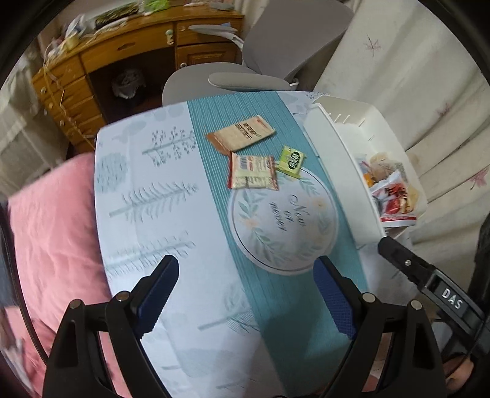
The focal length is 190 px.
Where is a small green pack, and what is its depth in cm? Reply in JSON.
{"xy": [292, 160], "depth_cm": 32.8}
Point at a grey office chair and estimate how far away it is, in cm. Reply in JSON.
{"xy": [245, 76], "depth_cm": 39.2}
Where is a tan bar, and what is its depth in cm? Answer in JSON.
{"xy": [242, 136], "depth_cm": 33.0}
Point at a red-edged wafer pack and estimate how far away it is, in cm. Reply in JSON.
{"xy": [253, 171], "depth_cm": 31.0}
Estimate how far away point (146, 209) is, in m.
0.27
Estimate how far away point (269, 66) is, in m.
0.56
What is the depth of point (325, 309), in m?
0.27
